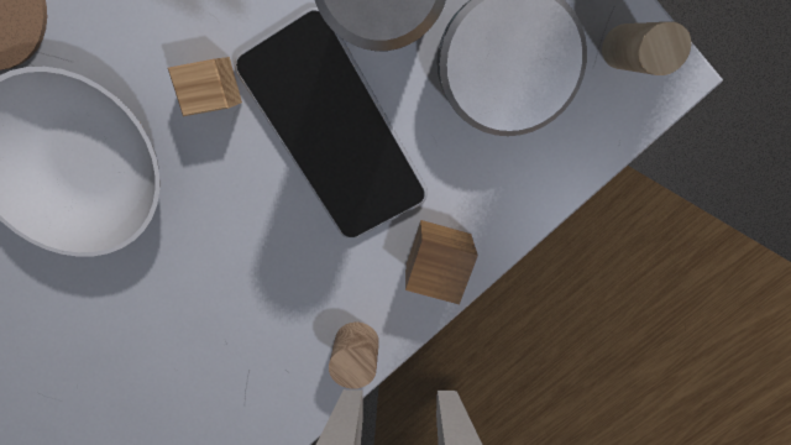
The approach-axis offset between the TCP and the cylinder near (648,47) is 17.5 centimeters.
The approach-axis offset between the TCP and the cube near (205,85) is 20.3 centimeters.
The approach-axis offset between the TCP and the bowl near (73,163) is 22.9 centimeters.
